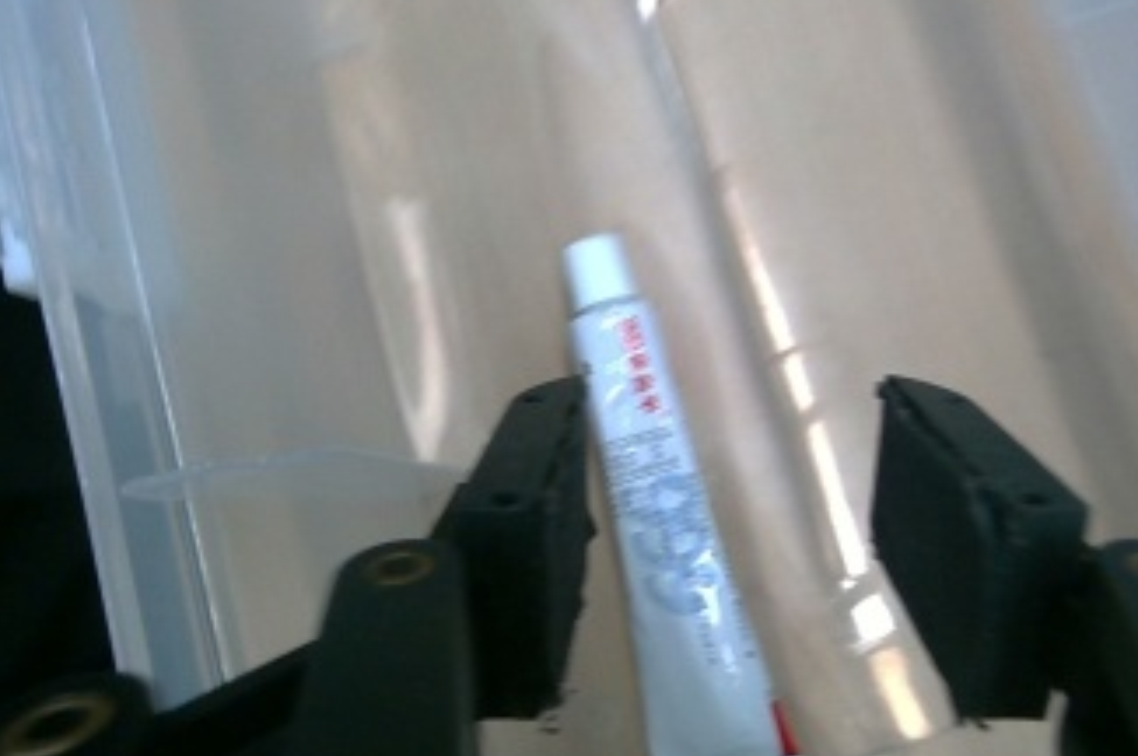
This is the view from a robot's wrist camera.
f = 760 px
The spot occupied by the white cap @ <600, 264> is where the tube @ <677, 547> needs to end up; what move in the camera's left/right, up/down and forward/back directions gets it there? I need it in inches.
left: 0.7in / up: 2.4in / forward: 0.9in
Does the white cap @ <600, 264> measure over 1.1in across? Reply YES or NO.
NO
